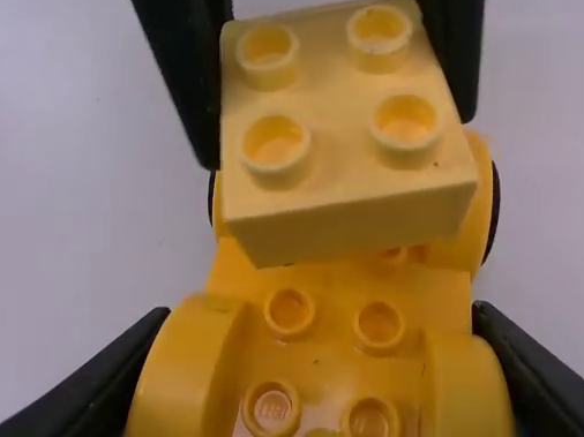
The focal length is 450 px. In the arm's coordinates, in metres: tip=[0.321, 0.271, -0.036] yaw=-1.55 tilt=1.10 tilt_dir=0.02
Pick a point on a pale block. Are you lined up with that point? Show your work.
Pale block: at (347, 143)
Where the gripper would land if lowered straight down: (317, 331)
Offset right in the picture ≈ 0.005 m
Offset up in the picture ≈ 0.008 m
Picture right, in the arm's axes = (cos(yaw), sin(yaw)) = (cos(-1.55), sin(-1.55)) = (0.021, -1.000)
Picture up, in the arm's axes = (-sin(yaw), cos(yaw)) = (1.000, 0.021)
Move = offset right × picture right + offset up × picture up = 0.005 × (0.021, -1.000) + 0.008 × (1.000, 0.021) = (0.008, -0.005) m
New position = tip + move = (0.321, 0.271) + (0.008, -0.005) = (0.329, 0.266) m
Distance to move = √(0.008² + (-0.005)²) = 0.009 m
Lined up (within 0.02 m)? 0.009 < 0.02, so yes
